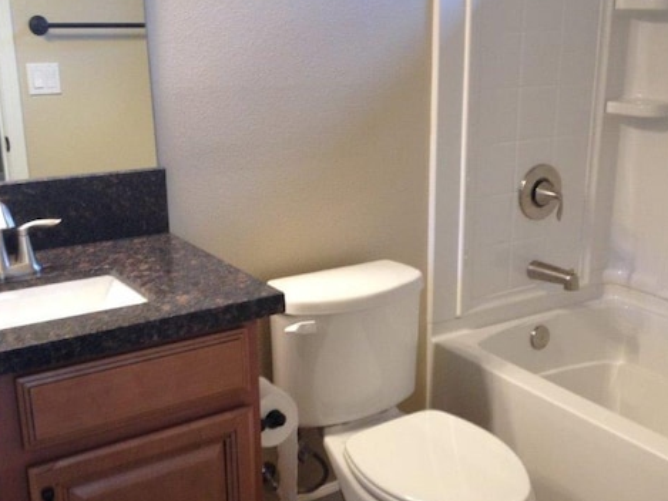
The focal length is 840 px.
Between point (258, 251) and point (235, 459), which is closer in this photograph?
point (235, 459)

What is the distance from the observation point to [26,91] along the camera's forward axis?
1.81 meters

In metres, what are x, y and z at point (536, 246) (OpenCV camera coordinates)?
(0.63, -0.01, 2.60)

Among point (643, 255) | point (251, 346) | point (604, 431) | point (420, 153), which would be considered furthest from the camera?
point (643, 255)

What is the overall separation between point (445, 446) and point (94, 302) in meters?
0.82

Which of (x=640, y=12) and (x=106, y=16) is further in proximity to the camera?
(x=640, y=12)

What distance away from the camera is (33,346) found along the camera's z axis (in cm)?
130

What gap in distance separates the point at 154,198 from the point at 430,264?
826 mm

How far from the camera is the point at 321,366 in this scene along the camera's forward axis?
6.52 feet

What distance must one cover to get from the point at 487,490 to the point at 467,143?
1013mm

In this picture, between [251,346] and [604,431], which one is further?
[604,431]

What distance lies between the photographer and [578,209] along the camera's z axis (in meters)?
2.69

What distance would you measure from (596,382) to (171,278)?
161cm

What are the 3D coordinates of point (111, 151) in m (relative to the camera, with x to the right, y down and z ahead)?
(-0.49, -0.22, 1.88)

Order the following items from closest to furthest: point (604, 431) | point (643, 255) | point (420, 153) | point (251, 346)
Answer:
point (251, 346), point (604, 431), point (420, 153), point (643, 255)

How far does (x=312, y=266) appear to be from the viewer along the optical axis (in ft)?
7.19

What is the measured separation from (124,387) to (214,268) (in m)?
0.35

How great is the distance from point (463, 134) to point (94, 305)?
114 cm

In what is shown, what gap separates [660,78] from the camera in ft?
8.41

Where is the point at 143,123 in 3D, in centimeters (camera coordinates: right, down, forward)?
(-42, -28, 189)

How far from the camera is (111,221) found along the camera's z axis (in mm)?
1909

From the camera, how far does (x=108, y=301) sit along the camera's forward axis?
5.41 feet

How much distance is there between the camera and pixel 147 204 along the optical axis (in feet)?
6.34
